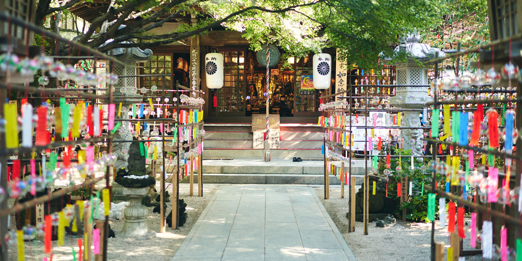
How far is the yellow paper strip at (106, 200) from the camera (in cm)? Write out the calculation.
Edges: (105, 188), (107, 215)
Physical size ≈ 27.5 cm
Apparent size = √((107 − 105)² + (215 − 188)²) = 27 px
Focal length ≈ 370 px
Depth = focal length × physical size / apparent size = 370 × 27.5 / 27 = 376.9 cm
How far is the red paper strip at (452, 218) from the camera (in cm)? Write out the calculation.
Edges: (452, 201), (451, 232)
Physical size ≈ 27.2 cm
Apparent size = √((452 − 451)² + (232 − 201)²) = 31 px
Depth = focal length × physical size / apparent size = 370 × 27.2 / 31 = 324.6 cm
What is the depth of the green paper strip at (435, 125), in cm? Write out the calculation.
Edges: (435, 109), (434, 137)
Physical size ≈ 27.2 cm
Apparent size = √((435 − 434)² + (137 − 109)²) = 28 px
Depth = focal length × physical size / apparent size = 370 × 27.2 / 28 = 359.4 cm
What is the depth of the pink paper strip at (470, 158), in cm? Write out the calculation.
Edges: (471, 149), (470, 169)
Physical size ≈ 18.7 cm
Apparent size = √((471 − 470)² + (169 − 149)²) = 20 px
Depth = focal length × physical size / apparent size = 370 × 18.7 / 20 = 345.9 cm
